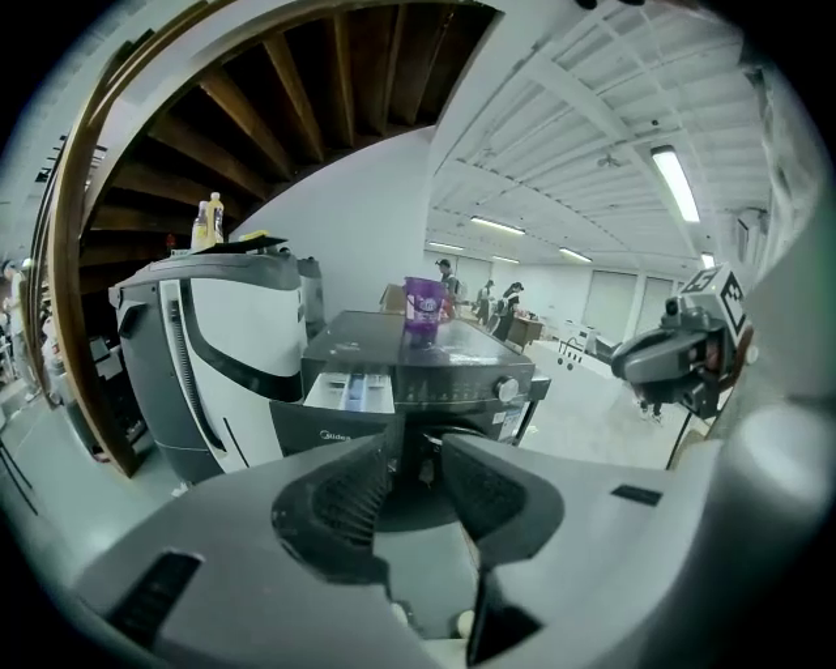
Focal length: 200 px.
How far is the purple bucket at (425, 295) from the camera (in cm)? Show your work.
Physical size: about 13.1 cm
Edge pixels: (406, 305), (442, 305)
Size in pixels = 442 - 406 = 36 px
Distance from the camera = focal length * physical size / size in pixels = 200 * 13.1 / 36 = 72.8 cm
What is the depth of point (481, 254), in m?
5.913
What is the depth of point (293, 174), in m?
1.261
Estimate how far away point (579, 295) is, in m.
4.460
